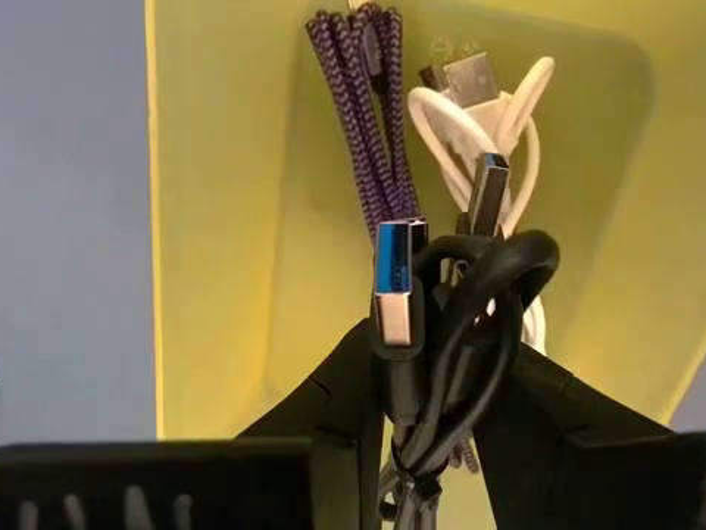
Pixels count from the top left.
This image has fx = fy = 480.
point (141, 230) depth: 7.9 inches
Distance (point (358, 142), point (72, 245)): 5.6 inches
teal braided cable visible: no
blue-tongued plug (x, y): (397, 287)
